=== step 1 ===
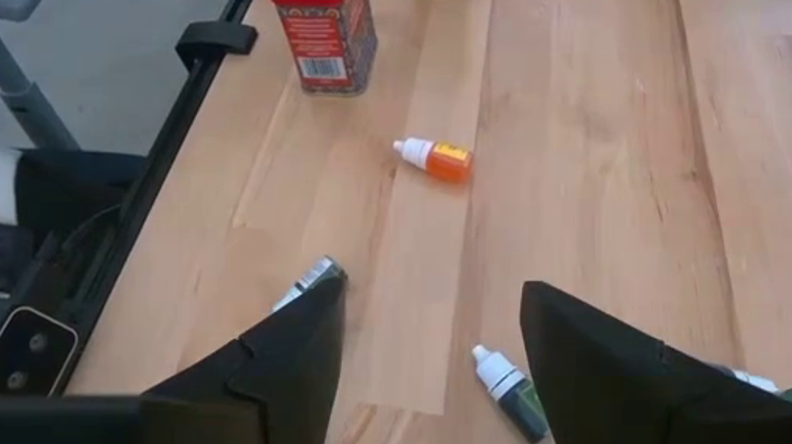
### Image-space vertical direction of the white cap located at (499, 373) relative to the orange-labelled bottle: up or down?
down

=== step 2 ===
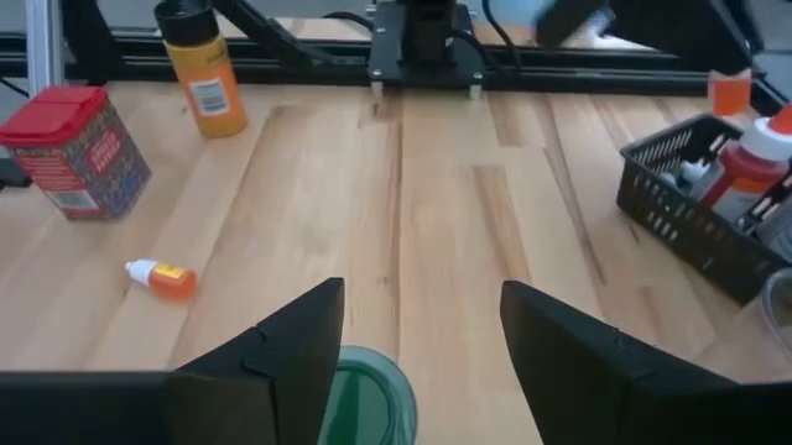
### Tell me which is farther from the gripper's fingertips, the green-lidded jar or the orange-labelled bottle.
orange-labelled bottle

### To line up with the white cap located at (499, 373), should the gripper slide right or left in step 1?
right

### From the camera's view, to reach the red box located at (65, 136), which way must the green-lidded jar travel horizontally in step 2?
left

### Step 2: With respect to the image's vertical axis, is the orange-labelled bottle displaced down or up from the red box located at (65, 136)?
down

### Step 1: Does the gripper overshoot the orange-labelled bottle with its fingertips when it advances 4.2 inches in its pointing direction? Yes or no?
no

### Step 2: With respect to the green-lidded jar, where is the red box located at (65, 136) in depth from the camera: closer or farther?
farther

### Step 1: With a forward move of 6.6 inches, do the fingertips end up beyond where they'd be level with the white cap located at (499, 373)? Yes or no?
yes

